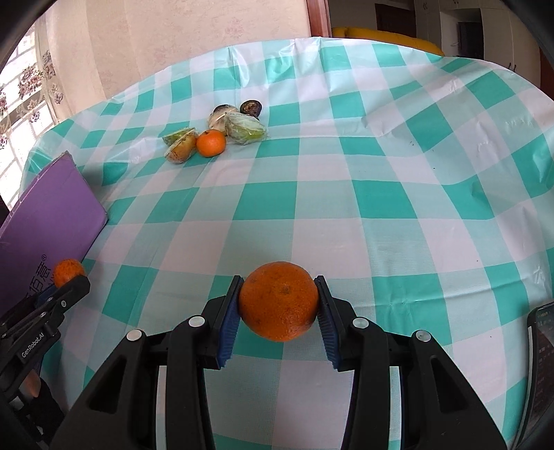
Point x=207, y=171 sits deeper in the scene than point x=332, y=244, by 10.1 centimetres.
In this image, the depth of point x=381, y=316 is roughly 11.6 centimetres.
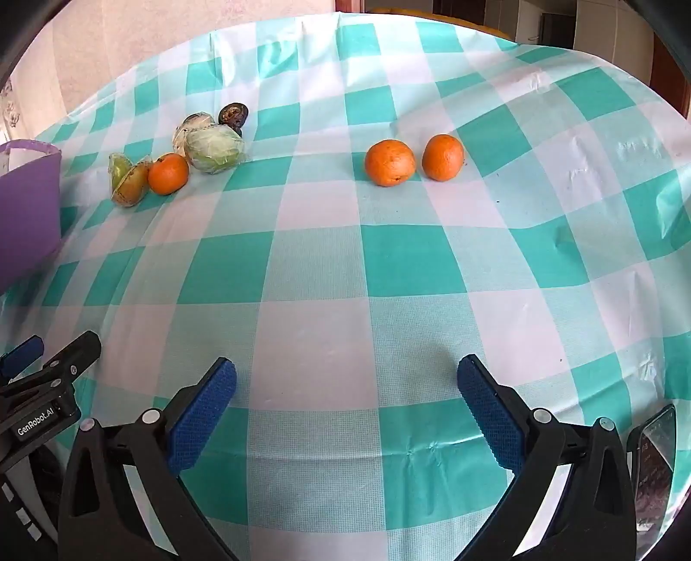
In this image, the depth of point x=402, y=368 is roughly 11.5 centimetres.
